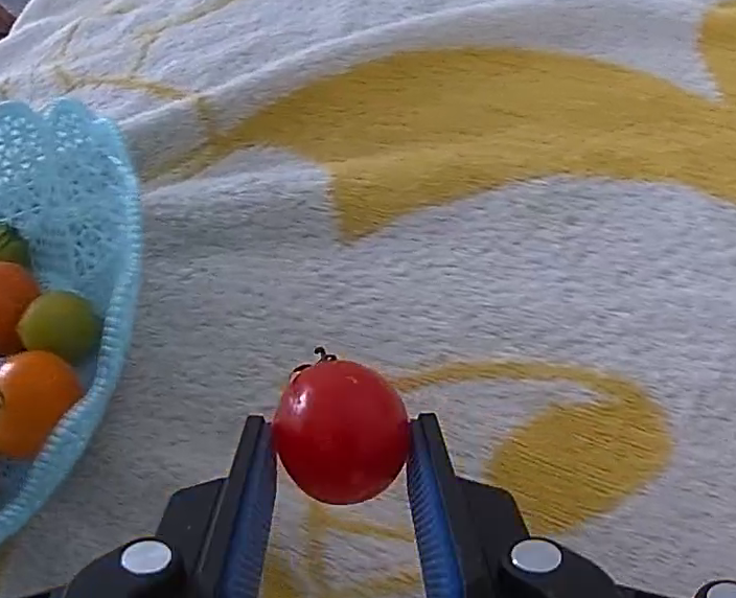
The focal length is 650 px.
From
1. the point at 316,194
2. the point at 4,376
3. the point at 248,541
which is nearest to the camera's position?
the point at 248,541

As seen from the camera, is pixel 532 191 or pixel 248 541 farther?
pixel 532 191

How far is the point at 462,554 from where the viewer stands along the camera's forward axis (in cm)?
8.0

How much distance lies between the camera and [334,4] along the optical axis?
1.035 ft

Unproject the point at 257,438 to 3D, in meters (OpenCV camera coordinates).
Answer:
(-0.019, 0.024, 0.109)

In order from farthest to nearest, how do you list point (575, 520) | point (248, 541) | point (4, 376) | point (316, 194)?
1. point (316, 194)
2. point (4, 376)
3. point (575, 520)
4. point (248, 541)

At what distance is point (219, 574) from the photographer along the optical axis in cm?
7.6

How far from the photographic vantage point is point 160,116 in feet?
0.898

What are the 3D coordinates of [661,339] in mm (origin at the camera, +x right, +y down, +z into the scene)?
(91, 13, 186)

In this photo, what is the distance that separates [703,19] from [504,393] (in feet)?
0.656

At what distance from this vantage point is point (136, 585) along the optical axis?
70 mm

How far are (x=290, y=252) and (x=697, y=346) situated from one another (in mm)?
146

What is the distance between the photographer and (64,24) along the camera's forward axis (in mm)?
395

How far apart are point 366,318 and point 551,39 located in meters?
0.152

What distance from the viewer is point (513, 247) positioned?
21.6 centimetres

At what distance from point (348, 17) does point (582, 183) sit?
0.524ft

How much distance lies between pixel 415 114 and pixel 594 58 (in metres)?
0.083

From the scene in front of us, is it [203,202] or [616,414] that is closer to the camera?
[616,414]

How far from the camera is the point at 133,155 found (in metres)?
0.274

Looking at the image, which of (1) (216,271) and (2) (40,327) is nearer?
(2) (40,327)

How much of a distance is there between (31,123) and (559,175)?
22.2cm

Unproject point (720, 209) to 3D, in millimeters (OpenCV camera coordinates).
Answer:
(125, -30, 202)

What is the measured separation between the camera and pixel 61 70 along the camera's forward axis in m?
0.353
